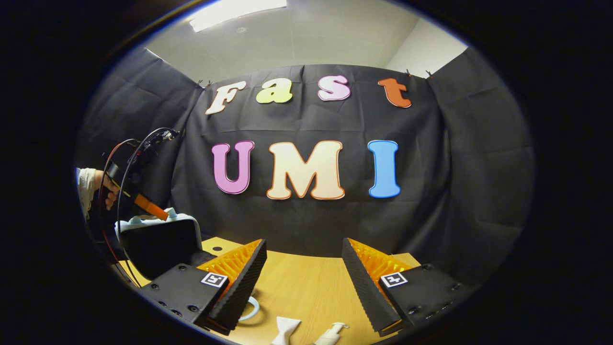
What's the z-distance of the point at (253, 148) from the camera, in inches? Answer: Maybe 32.0 in.
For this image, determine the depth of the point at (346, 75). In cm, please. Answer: Somewhere near 82.0 cm.
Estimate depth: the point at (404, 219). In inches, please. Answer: I'd estimate 25.2 in.
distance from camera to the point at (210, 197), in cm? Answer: I'd estimate 82.6 cm.
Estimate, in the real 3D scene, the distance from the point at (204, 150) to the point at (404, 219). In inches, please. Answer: I get 50.9 in.
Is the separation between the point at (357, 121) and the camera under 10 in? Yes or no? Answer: No.
